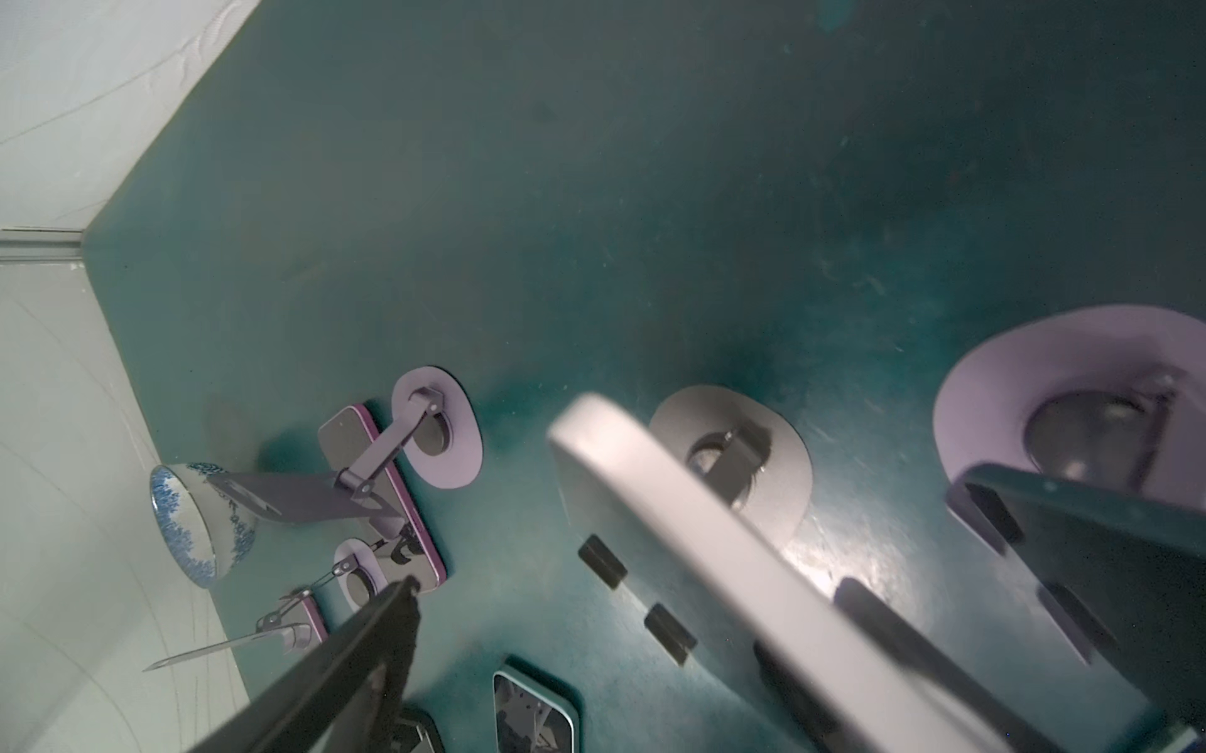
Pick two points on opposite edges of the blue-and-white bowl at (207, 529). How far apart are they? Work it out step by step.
Physical span ≈ 10.8 cm
Opposite edges: (165, 465), (233, 564)
Apparent span = sqrt((233 - 165)^2 + (564 - 465)^2) = 120 px
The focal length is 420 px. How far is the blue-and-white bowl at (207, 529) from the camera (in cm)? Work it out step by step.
Distance from the camera = focal length * physical span / apparent span = 420 * 10.8 / 120 = 37.8 cm
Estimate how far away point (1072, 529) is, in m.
0.094
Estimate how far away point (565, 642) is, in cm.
28.5
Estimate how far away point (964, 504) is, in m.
0.126
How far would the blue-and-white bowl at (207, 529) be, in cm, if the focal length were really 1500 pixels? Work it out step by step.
Distance from the camera = focal length * physical span / apparent span = 1500 * 10.8 / 120 = 135.0 cm
